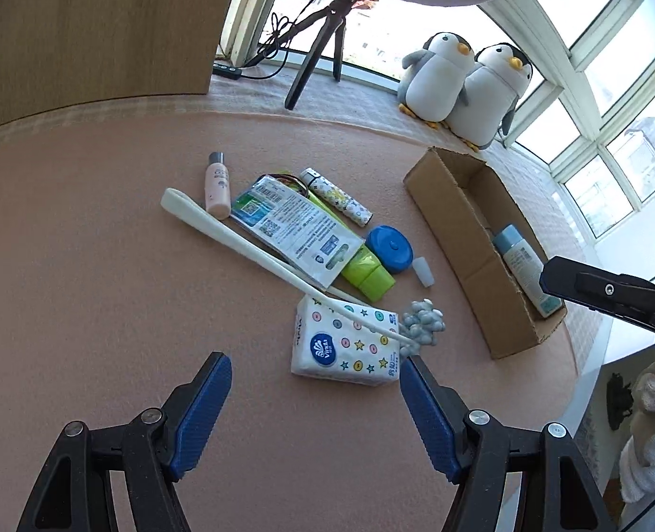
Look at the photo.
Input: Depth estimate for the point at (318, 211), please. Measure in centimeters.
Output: 26.7
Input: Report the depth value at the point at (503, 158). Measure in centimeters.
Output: 79.8
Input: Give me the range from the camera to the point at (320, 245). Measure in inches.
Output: 10.0
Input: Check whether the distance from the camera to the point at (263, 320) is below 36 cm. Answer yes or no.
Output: yes
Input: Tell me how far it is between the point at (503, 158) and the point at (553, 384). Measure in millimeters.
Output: 738
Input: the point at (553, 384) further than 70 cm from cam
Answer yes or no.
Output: no
